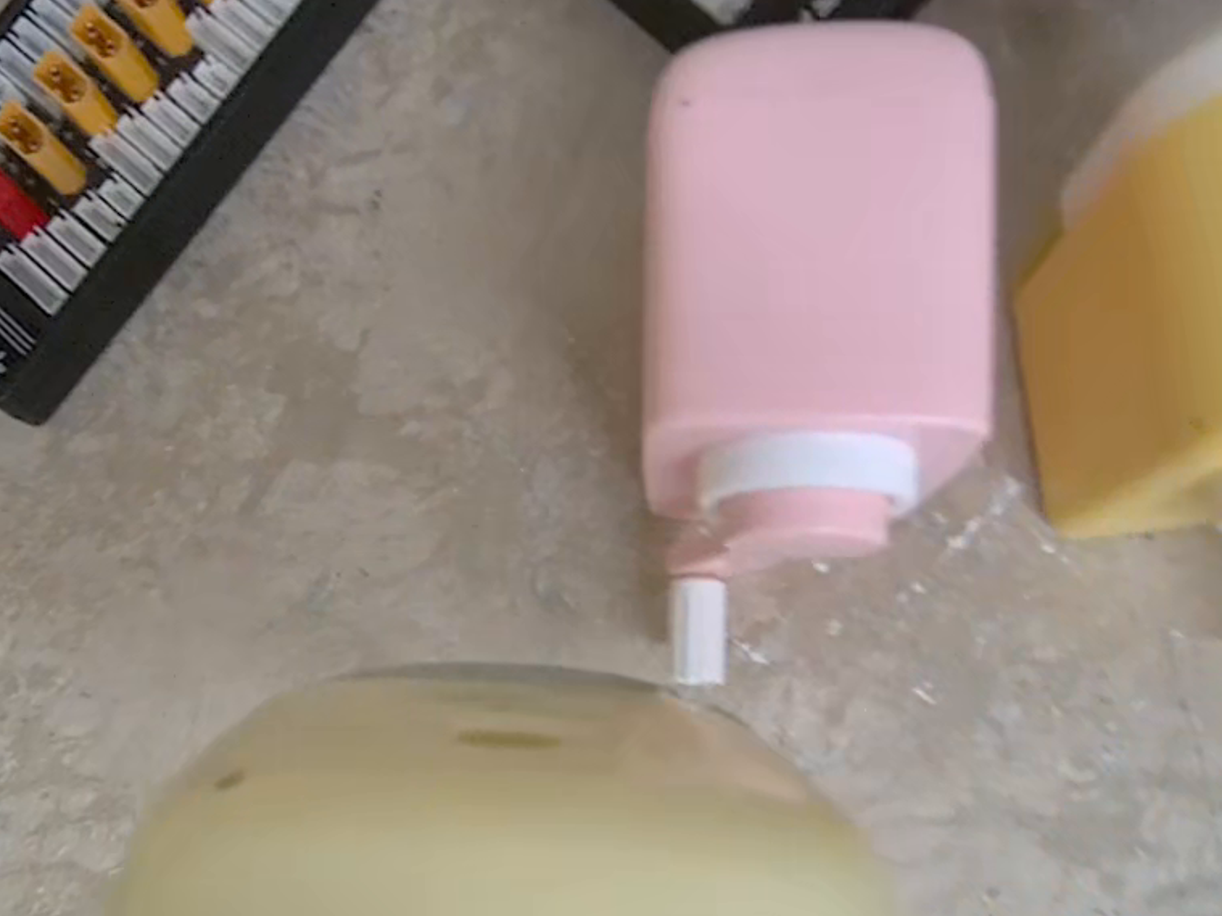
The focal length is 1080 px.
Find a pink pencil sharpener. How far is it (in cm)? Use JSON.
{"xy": [817, 330], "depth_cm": 16.3}
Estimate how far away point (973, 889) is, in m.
0.222
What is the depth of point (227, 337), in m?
0.265
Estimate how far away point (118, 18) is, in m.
0.267
